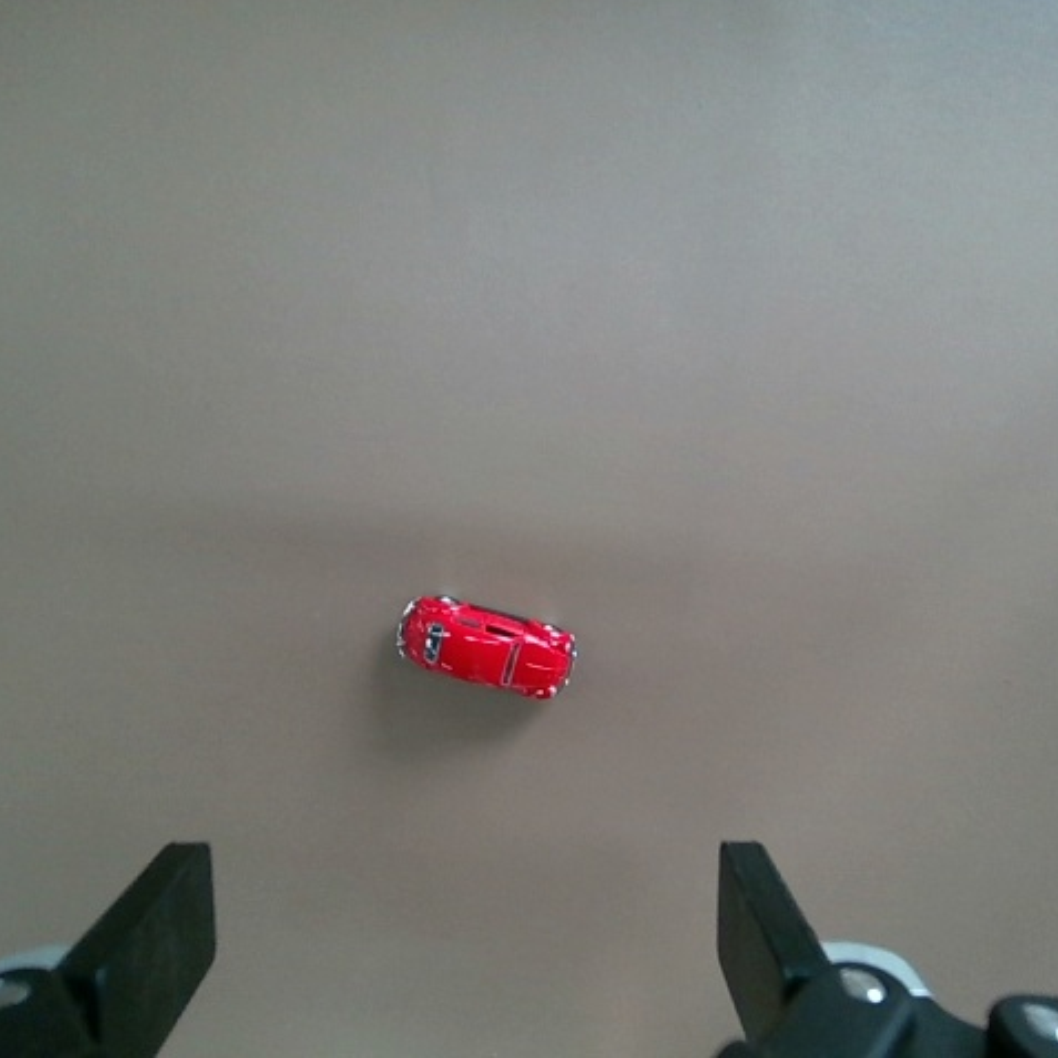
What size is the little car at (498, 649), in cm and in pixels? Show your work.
Physical size ~ 10.8 cm
Edge pixels: (401, 623), (570, 669)
Size in pixels = sqrt((570 - 401)**2 + (669 - 623)**2) = 175 px
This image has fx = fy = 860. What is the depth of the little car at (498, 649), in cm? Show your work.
Depth = focal length * physical size / size in pixels = 860 * 10.8 / 175 = 53.1 cm
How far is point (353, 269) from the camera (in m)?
0.520
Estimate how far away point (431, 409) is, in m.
0.536
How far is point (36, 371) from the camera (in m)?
0.526
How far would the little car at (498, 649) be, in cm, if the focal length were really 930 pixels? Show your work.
Depth = focal length * physical size / size in pixels = 930 * 10.8 / 175 = 57.4 cm
